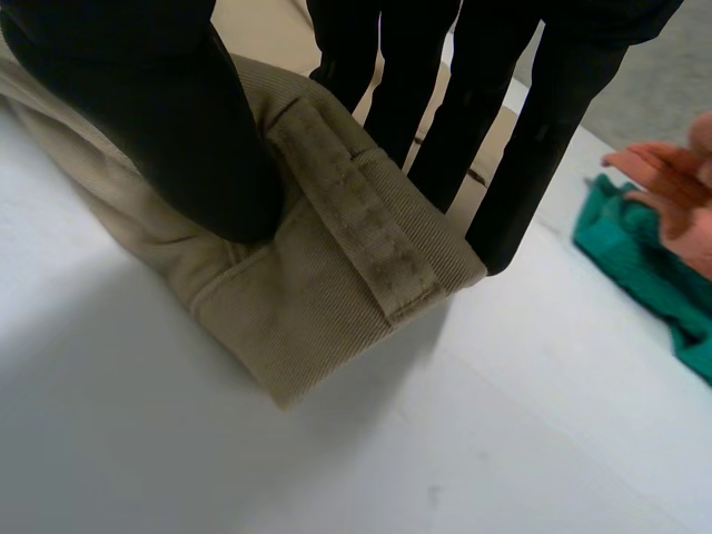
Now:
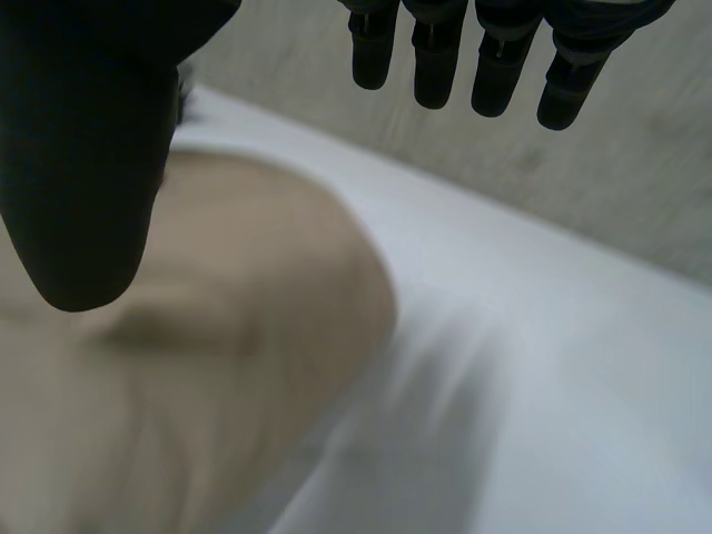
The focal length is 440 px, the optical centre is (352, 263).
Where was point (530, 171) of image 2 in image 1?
out of view
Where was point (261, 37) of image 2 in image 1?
out of view
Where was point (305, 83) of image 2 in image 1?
out of view
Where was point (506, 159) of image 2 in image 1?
out of view
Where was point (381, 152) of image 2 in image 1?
out of view
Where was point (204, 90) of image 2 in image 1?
out of view
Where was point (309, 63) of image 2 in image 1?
out of view
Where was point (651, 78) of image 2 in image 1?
out of view
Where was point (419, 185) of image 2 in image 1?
out of view
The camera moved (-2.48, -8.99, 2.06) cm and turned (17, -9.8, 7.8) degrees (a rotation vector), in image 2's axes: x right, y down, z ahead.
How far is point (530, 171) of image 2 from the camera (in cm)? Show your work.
Same point in image 1: out of view, so can't triangulate
Estimated depth ≈ 59.1 cm
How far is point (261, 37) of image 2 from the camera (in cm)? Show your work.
Same point in image 1: out of view, so can't triangulate
Estimated depth ≈ 72.8 cm
